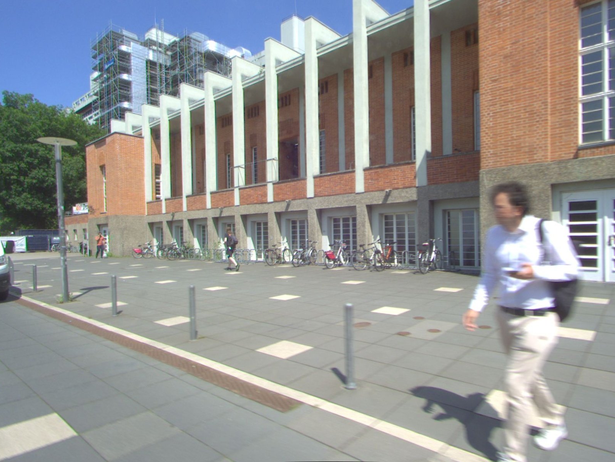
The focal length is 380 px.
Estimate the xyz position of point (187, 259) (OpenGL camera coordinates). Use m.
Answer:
(-7.27, -1.69, -23.55)

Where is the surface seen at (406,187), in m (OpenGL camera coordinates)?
(4.00, 1.68, -14.98)

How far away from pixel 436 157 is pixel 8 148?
54225 millimetres

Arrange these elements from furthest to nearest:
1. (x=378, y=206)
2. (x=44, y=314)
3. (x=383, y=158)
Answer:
1. (x=383, y=158)
2. (x=378, y=206)
3. (x=44, y=314)

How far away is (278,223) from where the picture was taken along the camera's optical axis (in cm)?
2062

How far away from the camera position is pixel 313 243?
1847 centimetres

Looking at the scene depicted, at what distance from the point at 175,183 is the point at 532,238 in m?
32.8

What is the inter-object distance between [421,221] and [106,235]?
27.7 meters

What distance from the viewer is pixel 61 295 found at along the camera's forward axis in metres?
10.8

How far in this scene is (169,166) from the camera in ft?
94.5

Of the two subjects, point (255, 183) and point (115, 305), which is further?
point (255, 183)

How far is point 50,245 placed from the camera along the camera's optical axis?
4897 centimetres

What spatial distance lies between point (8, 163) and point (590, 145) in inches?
2311

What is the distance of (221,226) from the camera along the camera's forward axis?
24.7 m

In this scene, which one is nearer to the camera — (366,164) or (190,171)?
(366,164)

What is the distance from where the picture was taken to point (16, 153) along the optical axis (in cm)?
4894

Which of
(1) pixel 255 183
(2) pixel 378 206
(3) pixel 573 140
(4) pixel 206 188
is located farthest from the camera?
(4) pixel 206 188

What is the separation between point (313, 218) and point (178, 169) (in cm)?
1825

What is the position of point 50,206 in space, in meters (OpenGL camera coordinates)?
(-33.30, 3.03, -51.26)

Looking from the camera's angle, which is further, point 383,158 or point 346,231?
point 346,231

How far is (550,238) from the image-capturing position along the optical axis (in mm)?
2275

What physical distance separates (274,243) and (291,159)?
23.4 feet

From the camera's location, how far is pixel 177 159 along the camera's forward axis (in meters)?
32.4
